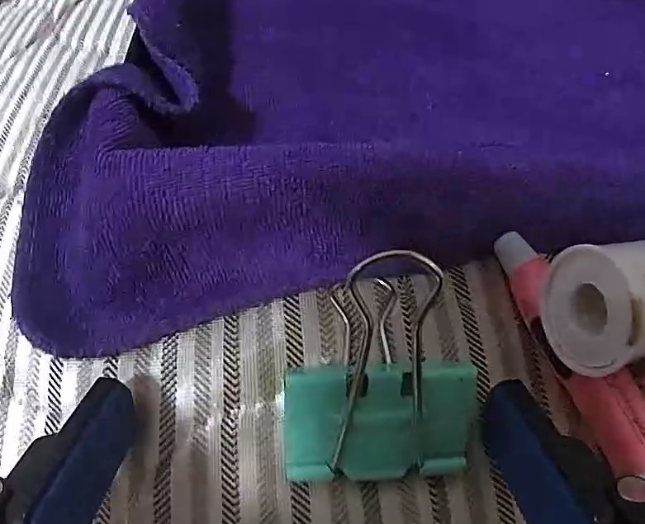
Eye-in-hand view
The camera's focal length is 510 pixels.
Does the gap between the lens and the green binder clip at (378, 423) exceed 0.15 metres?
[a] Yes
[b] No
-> b
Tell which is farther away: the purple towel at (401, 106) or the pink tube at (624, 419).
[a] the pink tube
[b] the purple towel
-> b
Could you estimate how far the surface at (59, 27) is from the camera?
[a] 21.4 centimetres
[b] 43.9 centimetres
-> a
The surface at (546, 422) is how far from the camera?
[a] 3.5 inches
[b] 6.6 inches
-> a
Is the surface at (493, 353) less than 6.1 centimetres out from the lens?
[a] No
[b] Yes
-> a
